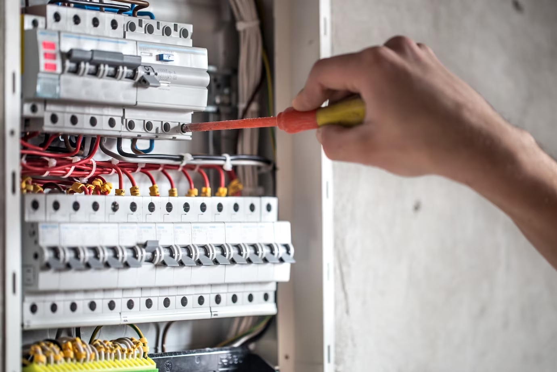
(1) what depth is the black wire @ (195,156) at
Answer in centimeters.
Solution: 85.6 cm
